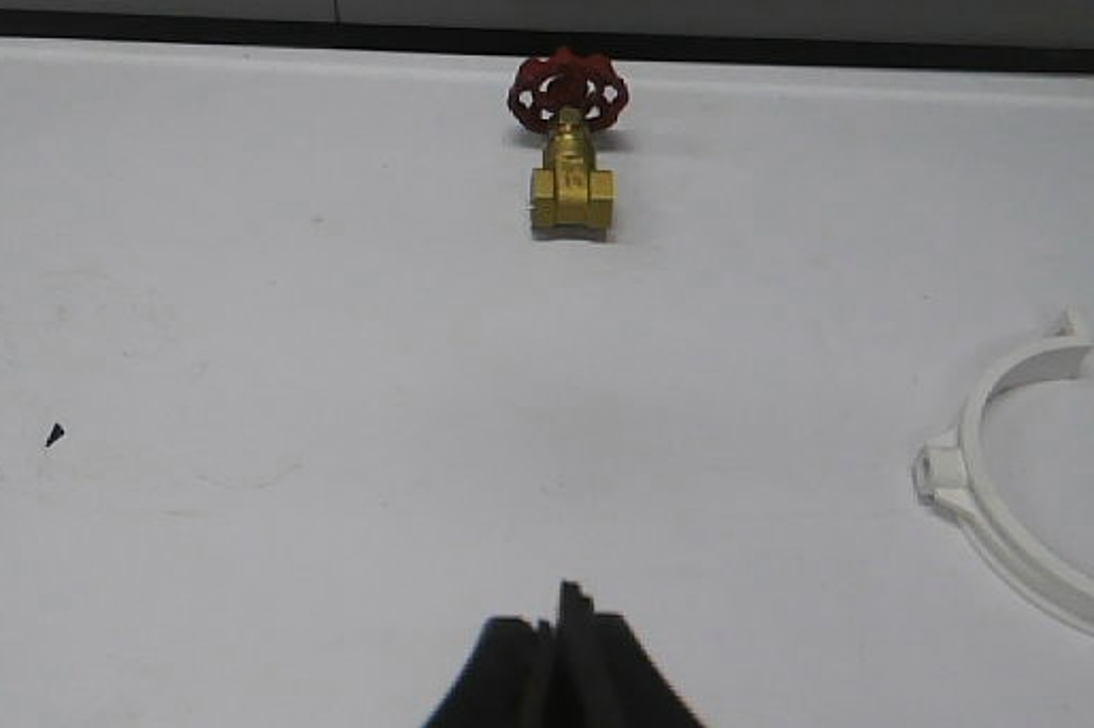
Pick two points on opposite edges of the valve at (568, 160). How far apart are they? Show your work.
Actual span ≈ 7.4 cm
Opposite edges: (568, 50), (568, 224)
Apparent span = 224 - 50 = 174 px
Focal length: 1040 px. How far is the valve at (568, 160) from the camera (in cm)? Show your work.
Depth = focal length * actual span / apparent span = 1040 * 7.4 / 174 = 44.2 cm
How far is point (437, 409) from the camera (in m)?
0.390
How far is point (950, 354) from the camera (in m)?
0.423
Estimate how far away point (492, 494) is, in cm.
37.1
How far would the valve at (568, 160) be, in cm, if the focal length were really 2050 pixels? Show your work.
Depth = focal length * actual span / apparent span = 2050 * 7.4 / 174 = 87.2 cm
